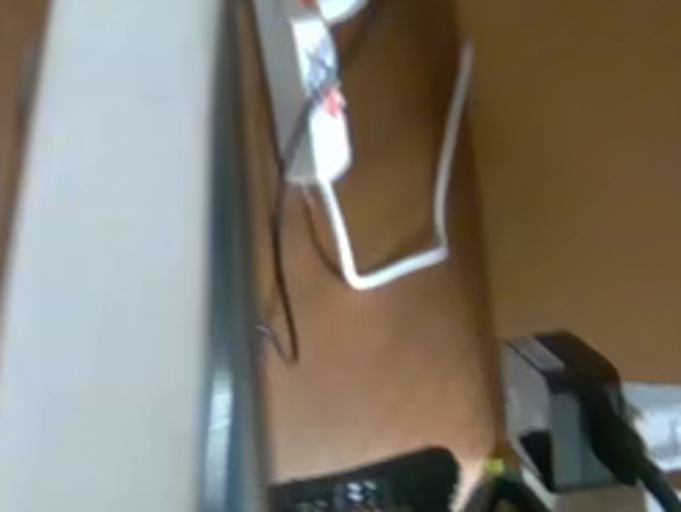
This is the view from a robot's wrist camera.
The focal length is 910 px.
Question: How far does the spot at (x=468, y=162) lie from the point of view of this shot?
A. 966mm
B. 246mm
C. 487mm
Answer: A

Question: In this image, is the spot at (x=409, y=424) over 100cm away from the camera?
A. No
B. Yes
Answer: A

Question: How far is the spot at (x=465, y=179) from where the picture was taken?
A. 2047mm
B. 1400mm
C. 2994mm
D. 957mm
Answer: D

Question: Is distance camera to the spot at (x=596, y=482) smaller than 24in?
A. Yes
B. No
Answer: A

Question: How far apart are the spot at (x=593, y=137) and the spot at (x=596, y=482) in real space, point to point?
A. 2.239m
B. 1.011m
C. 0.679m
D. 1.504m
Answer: C

